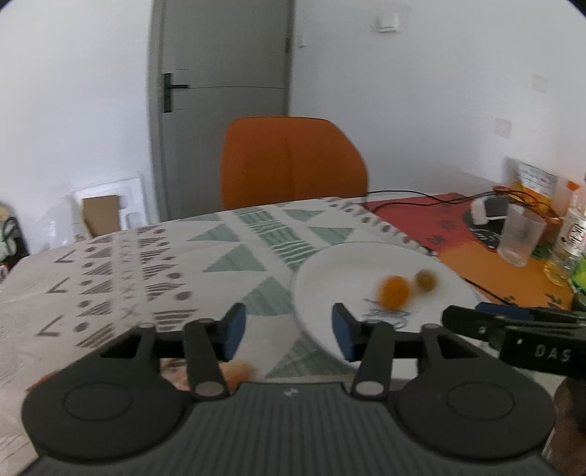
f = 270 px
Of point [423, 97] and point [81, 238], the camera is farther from point [81, 238].
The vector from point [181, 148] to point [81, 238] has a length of 77.1 cm.
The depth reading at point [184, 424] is 4.6 cm.
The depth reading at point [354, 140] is 118.6 cm.
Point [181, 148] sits 142.2 cm from the camera.
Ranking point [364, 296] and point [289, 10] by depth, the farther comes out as point [289, 10].
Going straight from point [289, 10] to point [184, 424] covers 195.4 cm.
